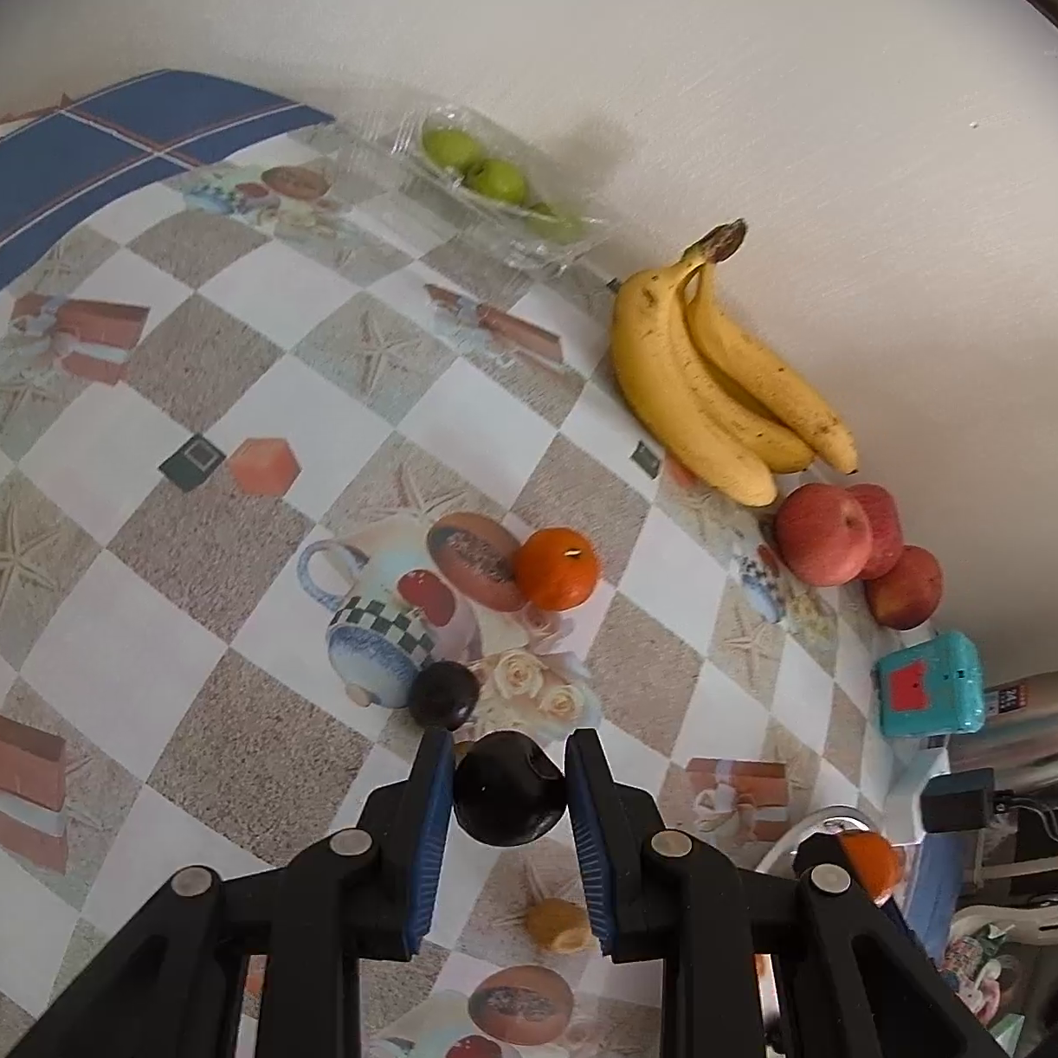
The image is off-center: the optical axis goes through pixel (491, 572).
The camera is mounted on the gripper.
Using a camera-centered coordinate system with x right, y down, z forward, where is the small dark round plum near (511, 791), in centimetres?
(0.2, 4.1, 11.0)
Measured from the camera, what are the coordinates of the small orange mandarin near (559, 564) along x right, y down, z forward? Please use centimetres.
(2.3, -1.5, 21.5)
